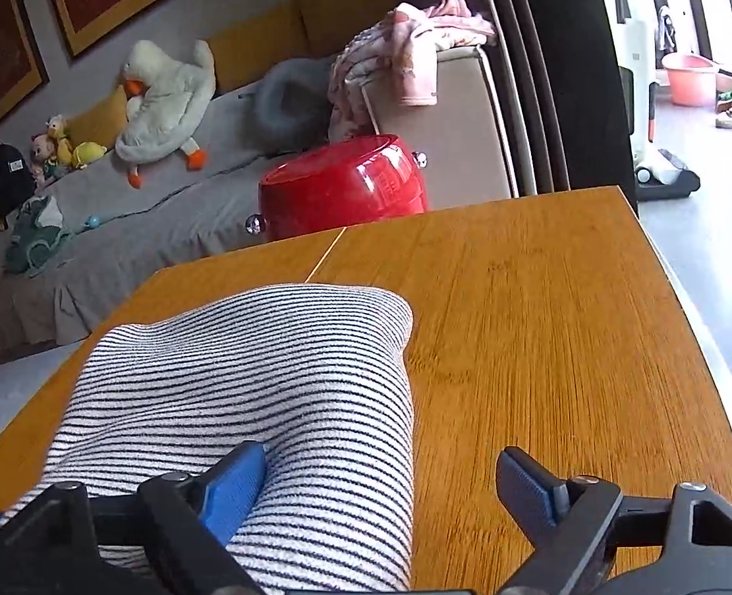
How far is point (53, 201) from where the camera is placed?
1952 millimetres

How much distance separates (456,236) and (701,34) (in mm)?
4039

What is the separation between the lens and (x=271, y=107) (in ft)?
4.86

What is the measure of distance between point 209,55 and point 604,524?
194.2 centimetres

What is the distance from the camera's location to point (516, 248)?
351 mm

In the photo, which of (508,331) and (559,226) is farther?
(559,226)

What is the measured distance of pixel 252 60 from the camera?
1627 mm

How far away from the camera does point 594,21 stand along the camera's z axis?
1.13 metres

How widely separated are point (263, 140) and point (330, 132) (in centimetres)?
54.5

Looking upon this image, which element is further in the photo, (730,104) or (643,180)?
(730,104)

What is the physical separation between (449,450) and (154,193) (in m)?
1.87

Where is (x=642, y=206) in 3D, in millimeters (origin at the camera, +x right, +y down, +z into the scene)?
(967, -339, 1521)

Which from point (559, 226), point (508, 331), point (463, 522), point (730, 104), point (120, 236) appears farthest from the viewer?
point (730, 104)

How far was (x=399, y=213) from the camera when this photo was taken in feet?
2.31

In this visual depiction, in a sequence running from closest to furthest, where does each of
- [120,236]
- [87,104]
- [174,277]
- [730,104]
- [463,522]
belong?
[463,522]
[174,277]
[120,236]
[87,104]
[730,104]

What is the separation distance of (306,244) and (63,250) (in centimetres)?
163.7

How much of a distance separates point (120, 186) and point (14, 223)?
85.8cm

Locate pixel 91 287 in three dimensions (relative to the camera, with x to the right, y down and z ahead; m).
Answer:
(-0.818, -0.044, 1.311)

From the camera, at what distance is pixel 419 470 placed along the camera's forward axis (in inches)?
7.91

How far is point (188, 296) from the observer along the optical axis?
0.47m

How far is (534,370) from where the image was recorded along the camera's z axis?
0.23 meters

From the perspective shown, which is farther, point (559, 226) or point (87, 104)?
point (87, 104)

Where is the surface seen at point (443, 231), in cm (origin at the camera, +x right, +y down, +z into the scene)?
(6.5, -5.7, 41.6)
